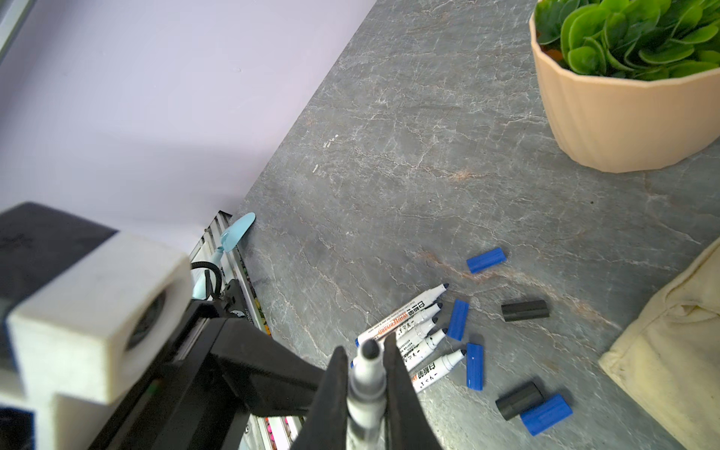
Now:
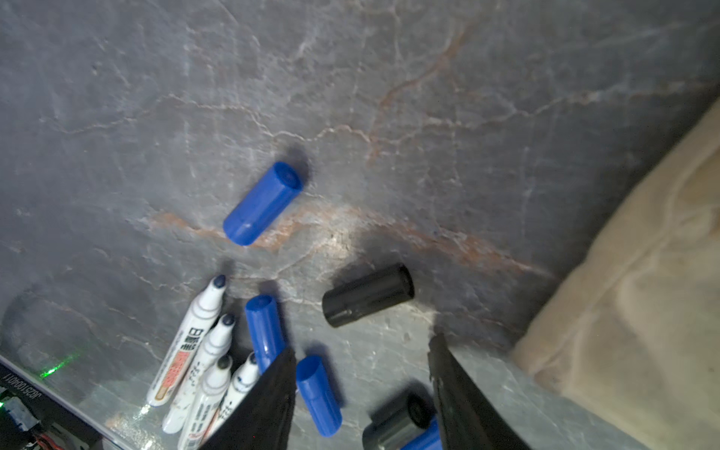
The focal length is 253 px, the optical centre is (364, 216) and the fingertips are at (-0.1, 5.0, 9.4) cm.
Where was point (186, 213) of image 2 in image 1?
[438, 255]
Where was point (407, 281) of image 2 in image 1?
[546, 308]
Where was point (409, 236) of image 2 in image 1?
[550, 293]
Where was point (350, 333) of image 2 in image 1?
[504, 335]
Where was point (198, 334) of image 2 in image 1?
[421, 306]
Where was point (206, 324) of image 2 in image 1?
[428, 302]
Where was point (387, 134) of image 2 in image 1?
[548, 252]
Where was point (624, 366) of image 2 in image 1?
[660, 375]
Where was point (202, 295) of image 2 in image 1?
[433, 289]
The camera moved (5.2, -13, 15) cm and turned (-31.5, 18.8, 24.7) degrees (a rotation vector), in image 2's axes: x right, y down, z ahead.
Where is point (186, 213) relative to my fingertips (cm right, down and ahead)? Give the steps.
Same point in image 1: (438, 255)
Lens distortion: small
Without the rotation = (438, 255) rotated by (31.5, -18.8, -24.7) degrees = (334, 96)
Shift in x = 334 - 186 = 148 px
Pixels from centre = 334 - 364 = -30 px
Depth = (focal length · move right - pixels from centre · move ahead) / shift = (253 · 5.2 - (-30) · 15) / 148 = (1315.6 - (-450)) / 148 = 1765.6 / 148 = 11.9 cm
Right of the camera = (x - centre x) · depth / focal length = (186 - 364) · 11.9 / 253 = -8.4 cm
Down from the camera = (y - centre y) · depth / focal length = (213 - 216) · 11.9 / 253 = -0.1 cm
From the fingertips = (right, down, depth) - fingertips = (-8.4, -0.1, 11.9) - (-0.1, 5.0, 9.4) = (-8.3, -5.1, 2.5) cm
Between the fingers? no
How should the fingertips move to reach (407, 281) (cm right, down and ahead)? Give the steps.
Same point in image 1: (546, 308)
Lens distortion: small
Without the rotation = (546, 308) rotated by (31.5, -18.8, -24.7) degrees = (435, 107)
Shift in y = 107 - 281 = -174 px
Pixels from centre = 107 - 216 = -109 px
Depth = (focal length · move down - pixels from centre · move ahead) / shift = (253 · (-13) - (-109) · 15) / (-174) = (-3289 - (-1635)) / (-174) = -1654 / (-174) = 9.5 cm
Right of the camera = (x - centre x) · depth / focal length = (407 - 364) · 9.5 / 253 = 1.6 cm
Down from the camera = (y - centre y) · depth / focal length = (281 - 216) · 9.5 / 253 = 2.4 cm
From the fingertips = (right, down, depth) - fingertips = (1.6, 2.4, 9.5) - (-0.1, 5.0, 9.4) = (1.7, -2.6, 0.1) cm
Between the fingers? no
